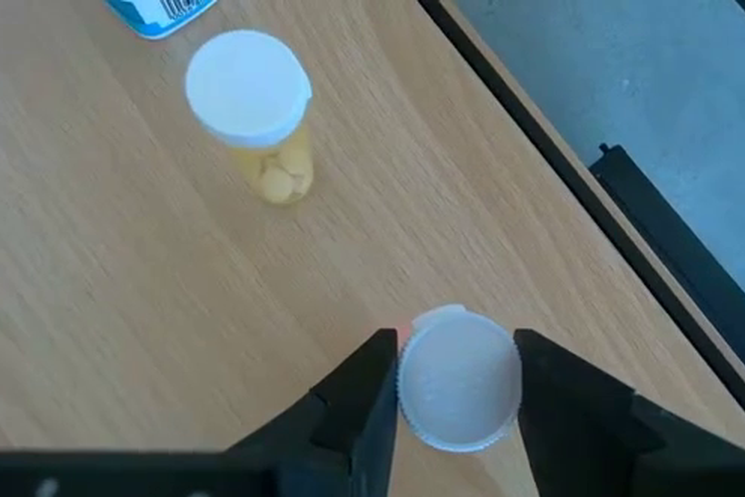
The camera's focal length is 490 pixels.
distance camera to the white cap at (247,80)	104 millimeters
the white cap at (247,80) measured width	25 millimeters
